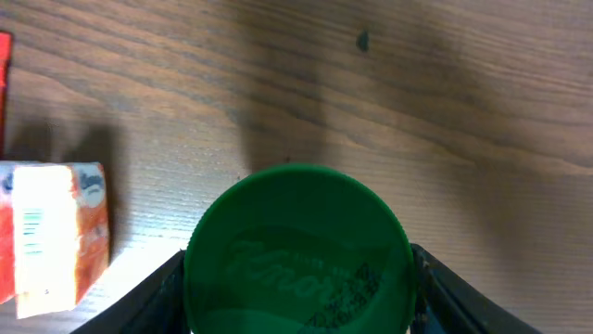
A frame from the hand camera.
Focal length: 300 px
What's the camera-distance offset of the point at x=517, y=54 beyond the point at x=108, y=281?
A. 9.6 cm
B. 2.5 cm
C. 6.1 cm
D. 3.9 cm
C. 6.1 cm
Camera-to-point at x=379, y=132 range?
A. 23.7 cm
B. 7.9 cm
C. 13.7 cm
A. 23.7 cm
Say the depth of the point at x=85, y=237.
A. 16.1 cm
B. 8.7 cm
A. 16.1 cm
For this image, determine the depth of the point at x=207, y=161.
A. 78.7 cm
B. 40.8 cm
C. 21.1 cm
C. 21.1 cm
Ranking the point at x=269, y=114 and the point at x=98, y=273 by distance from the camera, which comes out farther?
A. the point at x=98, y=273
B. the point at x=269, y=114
B. the point at x=269, y=114
